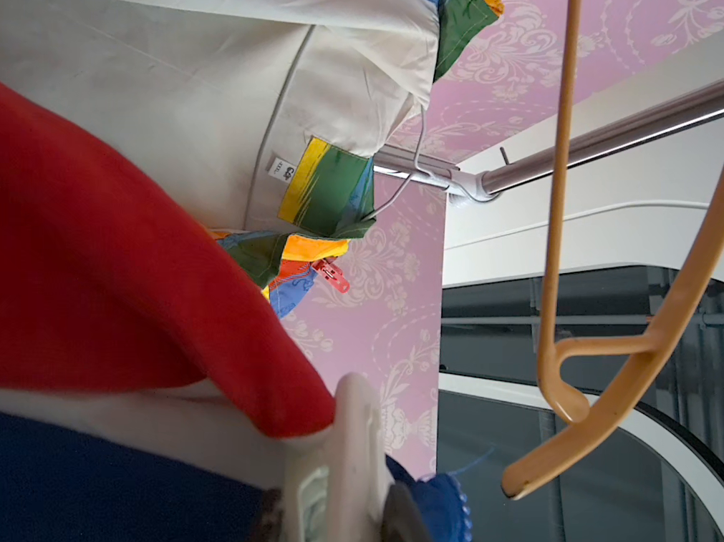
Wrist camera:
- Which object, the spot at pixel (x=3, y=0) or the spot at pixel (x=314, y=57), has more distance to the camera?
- The spot at pixel (x=314, y=57).
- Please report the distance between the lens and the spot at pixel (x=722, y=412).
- Approx. 1830 millimeters.
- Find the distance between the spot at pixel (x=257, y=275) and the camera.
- Approx. 349 millimeters.
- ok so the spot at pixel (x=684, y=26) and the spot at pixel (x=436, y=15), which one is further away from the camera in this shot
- The spot at pixel (x=684, y=26).
